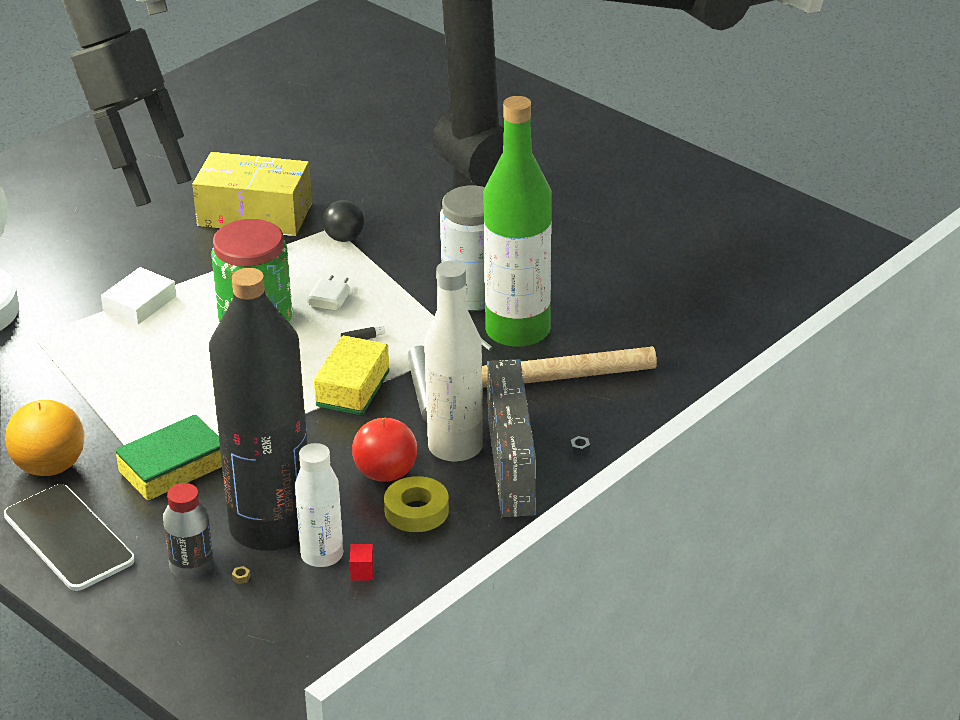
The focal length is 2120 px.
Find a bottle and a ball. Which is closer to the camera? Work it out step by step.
Bottle: pixel (453, 371), depth: about 220.7 cm
Ball: pixel (343, 221), depth: about 258.4 cm
Compare the depths: 220.7 < 258.4
Closer to the camera: bottle
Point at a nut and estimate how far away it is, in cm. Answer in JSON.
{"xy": [580, 445], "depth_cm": 229.8}
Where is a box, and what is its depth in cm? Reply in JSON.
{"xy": [511, 438], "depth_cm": 218.2}
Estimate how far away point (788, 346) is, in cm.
212.1
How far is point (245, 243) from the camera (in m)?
2.412
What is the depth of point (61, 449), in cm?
222.9
